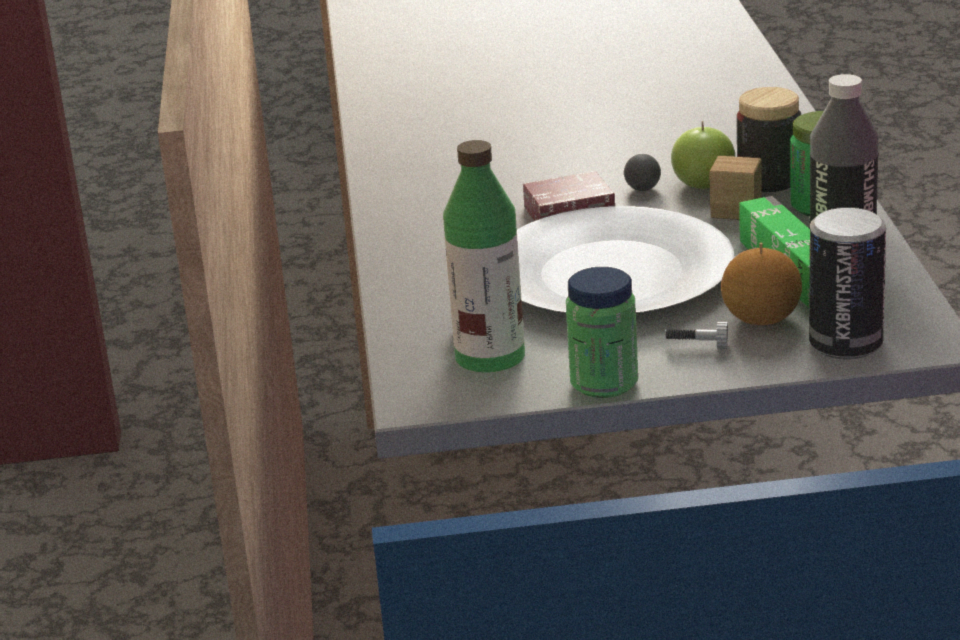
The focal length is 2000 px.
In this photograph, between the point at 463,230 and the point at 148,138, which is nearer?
the point at 463,230

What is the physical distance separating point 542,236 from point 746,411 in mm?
355

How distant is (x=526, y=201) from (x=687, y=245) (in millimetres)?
202

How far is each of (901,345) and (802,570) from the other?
1.497ft

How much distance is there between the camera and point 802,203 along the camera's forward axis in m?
2.050

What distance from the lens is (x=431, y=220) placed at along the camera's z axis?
2115mm

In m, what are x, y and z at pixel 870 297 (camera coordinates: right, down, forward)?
(0.343, -0.020, 1.761)

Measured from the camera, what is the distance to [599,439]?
11.420 feet

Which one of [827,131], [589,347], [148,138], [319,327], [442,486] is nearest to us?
[589,347]

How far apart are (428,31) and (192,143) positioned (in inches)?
40.12

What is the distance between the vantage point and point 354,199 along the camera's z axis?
2.177 meters

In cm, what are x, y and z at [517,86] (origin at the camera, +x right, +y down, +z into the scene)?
(4.6, -28.5, 244.4)

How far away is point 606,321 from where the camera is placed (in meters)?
1.717

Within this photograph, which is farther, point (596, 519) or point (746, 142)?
point (746, 142)

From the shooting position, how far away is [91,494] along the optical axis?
3.437 meters

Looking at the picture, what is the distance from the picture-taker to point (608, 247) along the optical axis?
79.43 inches

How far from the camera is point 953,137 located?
4536 millimetres

